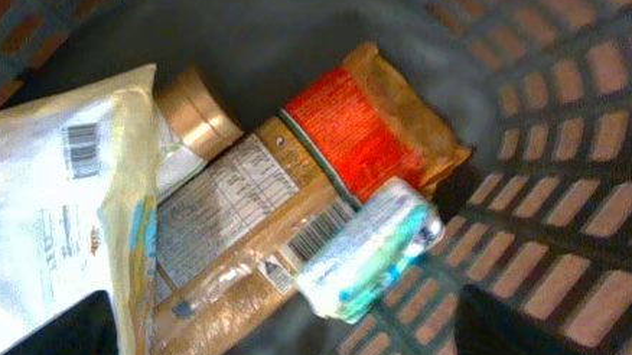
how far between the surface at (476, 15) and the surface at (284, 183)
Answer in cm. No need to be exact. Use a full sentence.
The Euclidean distance from the surface at (476, 15) to the surface at (284, 183) measures 13cm.
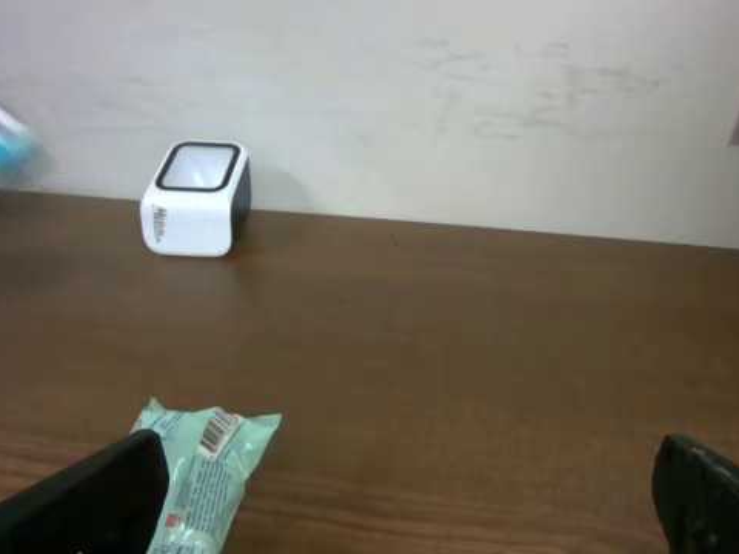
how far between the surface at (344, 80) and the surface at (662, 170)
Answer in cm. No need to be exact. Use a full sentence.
The Euclidean distance from the surface at (344, 80) to the surface at (662, 170) measures 39cm.
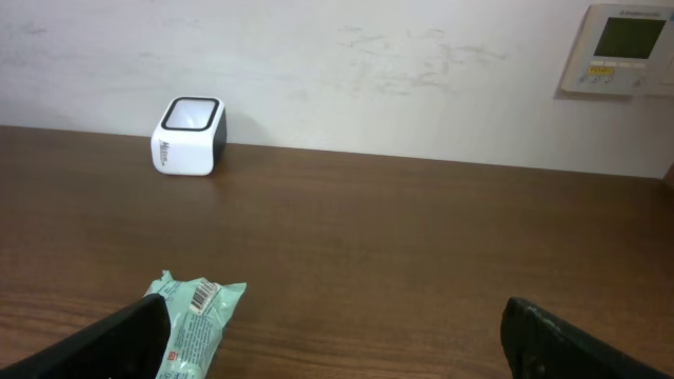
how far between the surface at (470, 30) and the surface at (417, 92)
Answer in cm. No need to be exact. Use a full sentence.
The Euclidean distance from the surface at (470, 30) to the surface at (417, 92) measures 12cm.
